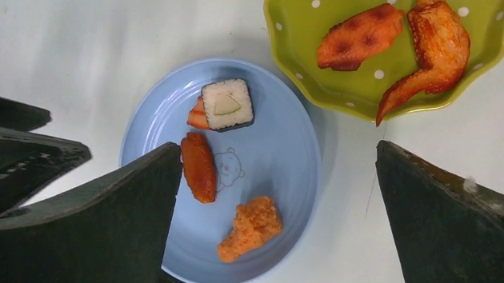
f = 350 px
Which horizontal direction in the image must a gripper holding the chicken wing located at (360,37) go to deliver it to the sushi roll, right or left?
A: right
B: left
B
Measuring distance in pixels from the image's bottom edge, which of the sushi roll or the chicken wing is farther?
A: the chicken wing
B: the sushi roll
A
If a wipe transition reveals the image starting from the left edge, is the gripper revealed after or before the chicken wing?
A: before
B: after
A
